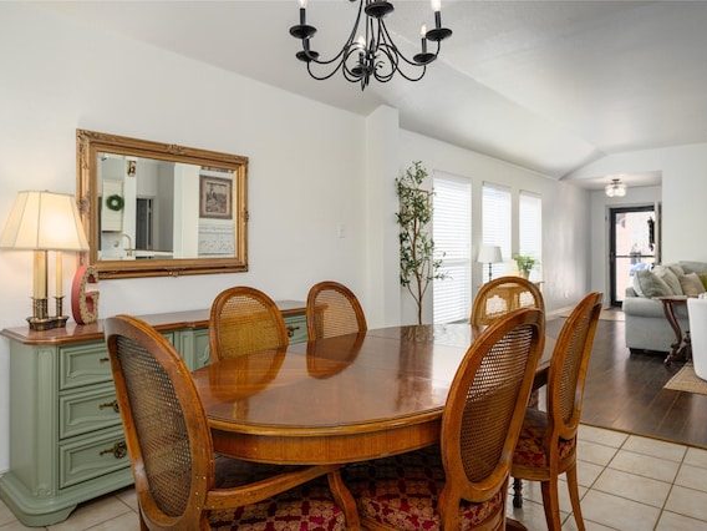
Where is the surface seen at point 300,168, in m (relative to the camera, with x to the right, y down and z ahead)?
(-0.43, -0.78, 3.96)

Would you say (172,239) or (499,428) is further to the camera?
(172,239)

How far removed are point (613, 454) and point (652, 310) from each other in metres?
3.17

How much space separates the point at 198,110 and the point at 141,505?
2.60 meters

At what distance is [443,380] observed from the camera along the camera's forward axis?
1582 mm

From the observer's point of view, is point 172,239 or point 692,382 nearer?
point 172,239

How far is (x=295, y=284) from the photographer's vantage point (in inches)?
154

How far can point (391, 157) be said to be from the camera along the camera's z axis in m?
4.51

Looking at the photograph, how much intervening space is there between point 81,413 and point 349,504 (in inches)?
62.7

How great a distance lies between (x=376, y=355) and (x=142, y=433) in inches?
37.4

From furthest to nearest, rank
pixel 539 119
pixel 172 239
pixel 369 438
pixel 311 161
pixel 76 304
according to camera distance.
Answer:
pixel 539 119 > pixel 311 161 > pixel 172 239 > pixel 76 304 > pixel 369 438

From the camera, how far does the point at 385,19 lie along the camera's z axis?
3462 mm

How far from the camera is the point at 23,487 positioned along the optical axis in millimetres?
2258

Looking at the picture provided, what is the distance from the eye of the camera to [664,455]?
283 centimetres

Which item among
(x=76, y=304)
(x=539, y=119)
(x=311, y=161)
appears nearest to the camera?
(x=76, y=304)

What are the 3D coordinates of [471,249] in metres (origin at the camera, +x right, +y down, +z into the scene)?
(1.55, -0.21, 6.42)

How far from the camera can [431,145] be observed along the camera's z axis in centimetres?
567

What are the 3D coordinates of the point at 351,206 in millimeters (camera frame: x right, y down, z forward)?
(-16, -533, 4398)

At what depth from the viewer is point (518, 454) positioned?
1.79 metres

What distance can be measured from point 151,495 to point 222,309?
2.96 ft

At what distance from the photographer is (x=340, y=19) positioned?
10.7 feet

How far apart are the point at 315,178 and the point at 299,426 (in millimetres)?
3108

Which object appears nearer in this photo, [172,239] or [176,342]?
[176,342]
